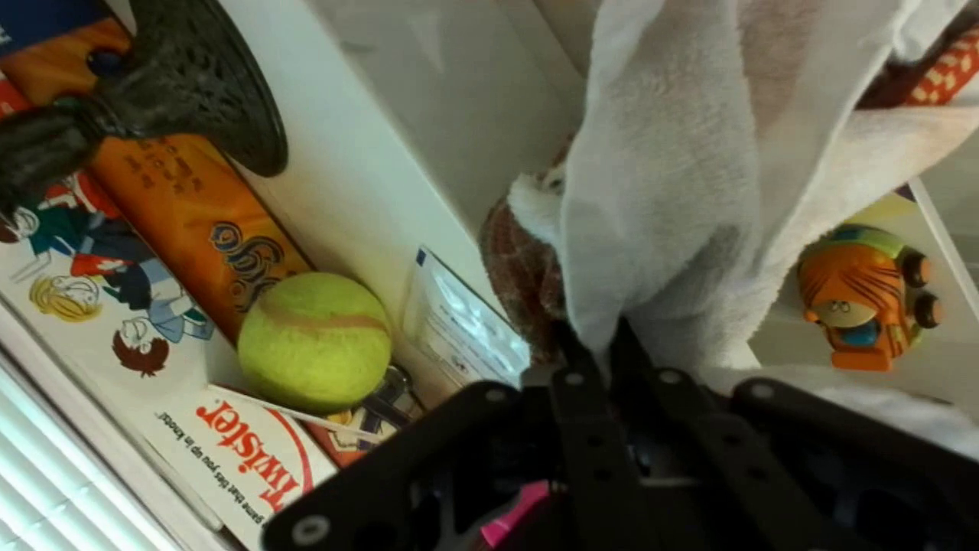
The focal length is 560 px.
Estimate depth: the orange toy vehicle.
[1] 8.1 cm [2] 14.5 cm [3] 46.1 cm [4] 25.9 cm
3
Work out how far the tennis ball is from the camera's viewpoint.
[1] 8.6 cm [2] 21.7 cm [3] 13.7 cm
2
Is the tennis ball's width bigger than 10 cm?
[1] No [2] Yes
1
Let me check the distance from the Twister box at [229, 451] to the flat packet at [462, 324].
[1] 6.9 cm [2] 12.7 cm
2
